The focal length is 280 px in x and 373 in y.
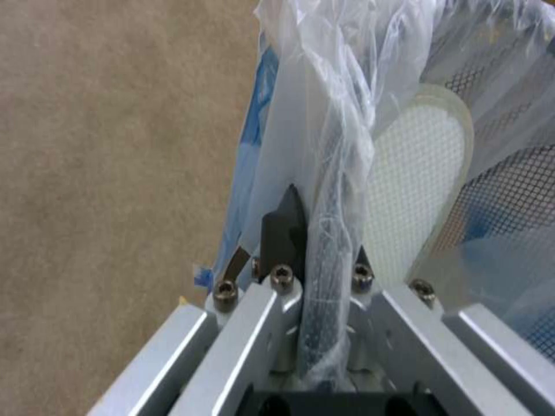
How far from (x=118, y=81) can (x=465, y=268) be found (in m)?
0.559

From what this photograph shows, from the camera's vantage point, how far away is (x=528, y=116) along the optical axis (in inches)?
6.41

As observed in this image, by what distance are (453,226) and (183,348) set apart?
193mm

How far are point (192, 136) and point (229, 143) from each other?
0.070 meters

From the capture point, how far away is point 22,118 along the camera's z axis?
1.404ft

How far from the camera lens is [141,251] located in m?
0.433

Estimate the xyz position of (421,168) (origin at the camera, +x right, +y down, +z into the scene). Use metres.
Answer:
(0.084, -0.018, 0.165)

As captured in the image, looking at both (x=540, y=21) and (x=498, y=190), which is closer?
(x=540, y=21)

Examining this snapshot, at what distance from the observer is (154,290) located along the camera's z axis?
1.387 ft

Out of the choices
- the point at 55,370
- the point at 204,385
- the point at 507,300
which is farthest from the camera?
the point at 55,370

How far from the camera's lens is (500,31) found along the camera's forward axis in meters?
0.149

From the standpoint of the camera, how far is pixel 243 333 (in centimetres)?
7.4

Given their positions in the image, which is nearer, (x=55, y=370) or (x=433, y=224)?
(x=433, y=224)

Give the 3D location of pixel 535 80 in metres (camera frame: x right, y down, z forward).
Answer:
(0.143, -0.054, 0.155)

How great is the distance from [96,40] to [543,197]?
25.38 inches

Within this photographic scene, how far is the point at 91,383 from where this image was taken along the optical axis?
361 mm

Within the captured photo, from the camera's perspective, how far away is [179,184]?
49.1 cm

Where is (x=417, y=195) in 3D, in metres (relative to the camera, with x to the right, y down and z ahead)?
(0.085, -0.007, 0.170)

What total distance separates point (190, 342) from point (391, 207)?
135 mm

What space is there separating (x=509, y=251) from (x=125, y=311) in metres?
0.436

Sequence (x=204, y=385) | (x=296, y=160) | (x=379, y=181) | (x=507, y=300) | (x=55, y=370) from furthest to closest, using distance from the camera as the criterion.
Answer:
(x=55, y=370) → (x=507, y=300) → (x=379, y=181) → (x=296, y=160) → (x=204, y=385)

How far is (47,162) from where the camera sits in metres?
0.422

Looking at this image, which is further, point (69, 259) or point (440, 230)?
point (69, 259)
